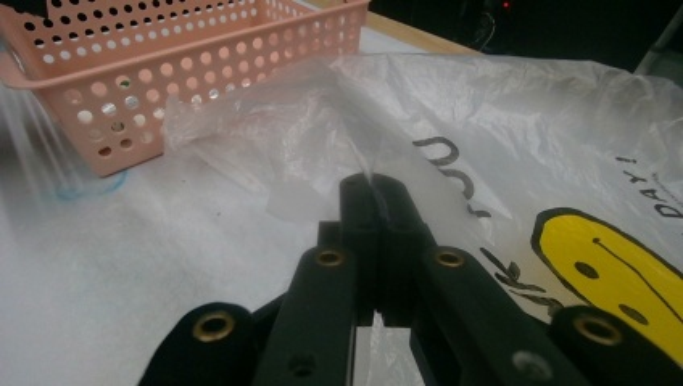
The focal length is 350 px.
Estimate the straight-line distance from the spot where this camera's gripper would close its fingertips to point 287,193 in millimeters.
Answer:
151

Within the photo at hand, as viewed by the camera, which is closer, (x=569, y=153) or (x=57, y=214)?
(x=57, y=214)

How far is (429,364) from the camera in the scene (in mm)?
67

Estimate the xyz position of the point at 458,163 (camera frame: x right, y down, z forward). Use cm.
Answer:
(9.4, -2.4, 28.2)

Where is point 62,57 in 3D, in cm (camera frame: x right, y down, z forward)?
(-28.9, -14.1, 35.9)

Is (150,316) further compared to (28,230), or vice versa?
(28,230)

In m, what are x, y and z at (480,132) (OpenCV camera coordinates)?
(0.123, -0.053, 0.308)

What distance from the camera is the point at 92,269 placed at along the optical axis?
0.209 meters

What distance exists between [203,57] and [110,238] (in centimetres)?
14.3

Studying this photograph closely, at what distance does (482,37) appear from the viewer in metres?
1.715

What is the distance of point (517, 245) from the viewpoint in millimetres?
225

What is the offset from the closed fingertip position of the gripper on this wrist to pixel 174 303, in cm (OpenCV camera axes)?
(-10.2, 5.5, 8.2)

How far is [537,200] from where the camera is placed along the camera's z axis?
0.825ft

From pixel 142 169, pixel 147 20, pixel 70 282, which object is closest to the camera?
pixel 70 282

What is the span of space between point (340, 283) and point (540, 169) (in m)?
0.264

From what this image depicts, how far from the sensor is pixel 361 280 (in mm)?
79

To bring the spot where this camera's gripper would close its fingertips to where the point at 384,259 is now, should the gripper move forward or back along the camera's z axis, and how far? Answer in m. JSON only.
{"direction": "back", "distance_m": 0.034}

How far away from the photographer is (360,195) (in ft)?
0.315

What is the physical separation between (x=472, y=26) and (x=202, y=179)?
1.756m

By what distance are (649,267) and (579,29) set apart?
165.0 centimetres

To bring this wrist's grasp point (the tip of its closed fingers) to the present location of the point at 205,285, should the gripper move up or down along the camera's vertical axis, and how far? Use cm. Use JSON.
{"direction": "down", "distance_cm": 4.7}

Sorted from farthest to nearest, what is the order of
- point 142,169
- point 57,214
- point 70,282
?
1. point 142,169
2. point 57,214
3. point 70,282

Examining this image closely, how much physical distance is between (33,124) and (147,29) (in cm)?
15.9

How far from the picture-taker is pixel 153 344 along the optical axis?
178mm

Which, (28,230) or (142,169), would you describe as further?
(142,169)

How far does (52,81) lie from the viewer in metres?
0.202
